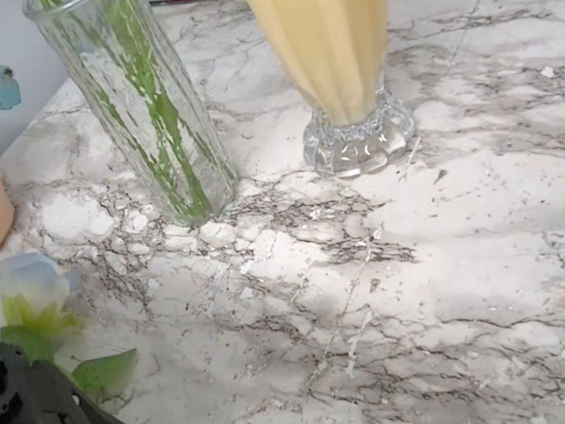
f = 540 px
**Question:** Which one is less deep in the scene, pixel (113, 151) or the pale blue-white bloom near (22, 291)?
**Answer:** The pale blue-white bloom near (22, 291)

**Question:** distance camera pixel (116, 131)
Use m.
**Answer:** 0.395 m

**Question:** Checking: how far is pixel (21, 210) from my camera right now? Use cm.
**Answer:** 56.7 cm

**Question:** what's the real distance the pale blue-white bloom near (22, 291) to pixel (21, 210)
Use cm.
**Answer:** 20.8 cm

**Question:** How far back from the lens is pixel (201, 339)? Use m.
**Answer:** 0.380 m

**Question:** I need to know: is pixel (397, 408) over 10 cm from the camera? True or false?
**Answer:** True

